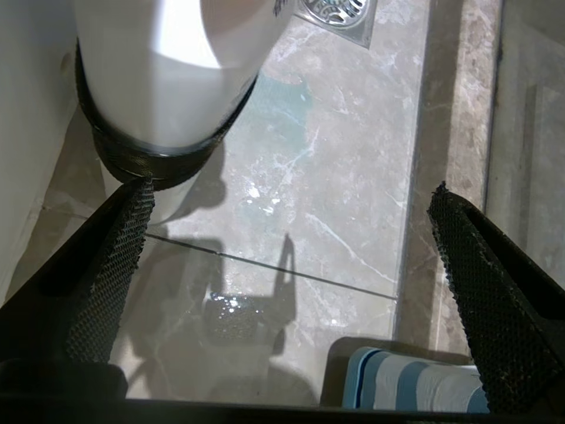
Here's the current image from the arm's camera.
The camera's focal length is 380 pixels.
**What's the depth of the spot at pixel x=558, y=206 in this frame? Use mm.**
435 millimeters

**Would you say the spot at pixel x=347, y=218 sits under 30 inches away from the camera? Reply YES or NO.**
YES

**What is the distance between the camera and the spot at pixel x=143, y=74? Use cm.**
9.8 centimeters

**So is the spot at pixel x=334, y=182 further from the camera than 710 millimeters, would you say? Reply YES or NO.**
NO

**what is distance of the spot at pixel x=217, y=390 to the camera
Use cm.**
28.5 centimeters

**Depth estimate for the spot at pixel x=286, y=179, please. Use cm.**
33.7 centimeters

